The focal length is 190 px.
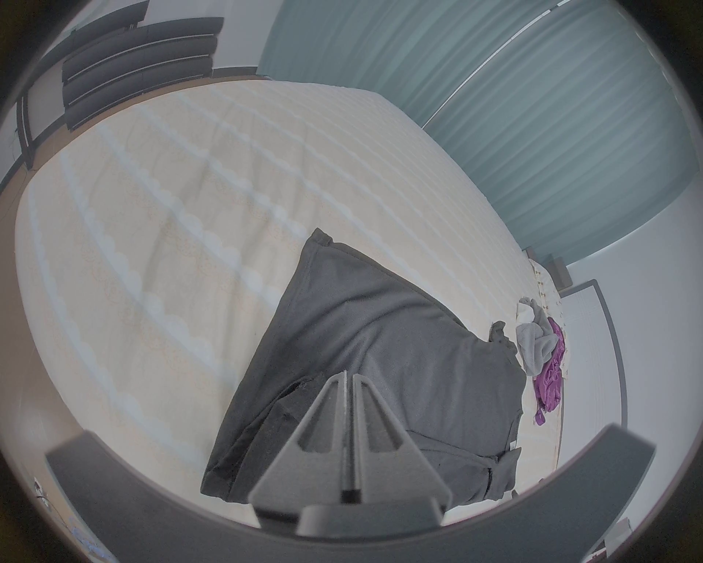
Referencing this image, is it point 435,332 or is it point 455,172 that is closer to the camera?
point 435,332

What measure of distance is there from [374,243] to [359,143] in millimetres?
288

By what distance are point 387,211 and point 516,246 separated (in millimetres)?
1193

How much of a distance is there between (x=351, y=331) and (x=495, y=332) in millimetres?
344

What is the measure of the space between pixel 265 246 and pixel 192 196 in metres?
0.102

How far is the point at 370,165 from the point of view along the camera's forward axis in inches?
13.80

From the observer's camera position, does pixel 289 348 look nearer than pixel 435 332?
Yes

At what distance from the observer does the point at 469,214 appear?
0.575 metres

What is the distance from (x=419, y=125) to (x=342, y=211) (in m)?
1.355

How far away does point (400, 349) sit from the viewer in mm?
212

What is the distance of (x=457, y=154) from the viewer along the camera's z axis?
42.45 inches

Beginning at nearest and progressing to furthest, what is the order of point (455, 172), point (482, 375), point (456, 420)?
1. point (456, 420)
2. point (482, 375)
3. point (455, 172)

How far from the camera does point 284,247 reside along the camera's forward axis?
19.0 centimetres

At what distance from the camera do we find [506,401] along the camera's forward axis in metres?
0.305

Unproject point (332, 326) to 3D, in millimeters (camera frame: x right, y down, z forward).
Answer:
(-17, 43, 180)

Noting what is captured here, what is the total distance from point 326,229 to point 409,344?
0.174m

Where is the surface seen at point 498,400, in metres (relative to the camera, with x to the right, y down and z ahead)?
(0.303, 0.242, 0.288)

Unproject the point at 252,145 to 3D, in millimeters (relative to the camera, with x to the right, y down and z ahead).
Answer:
(-142, -198, 221)

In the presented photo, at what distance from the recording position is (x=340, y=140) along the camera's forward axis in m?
0.339

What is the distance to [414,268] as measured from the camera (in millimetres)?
287

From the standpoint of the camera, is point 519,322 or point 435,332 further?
point 519,322

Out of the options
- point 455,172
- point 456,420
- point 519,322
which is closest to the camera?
point 456,420

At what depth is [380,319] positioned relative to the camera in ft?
0.696
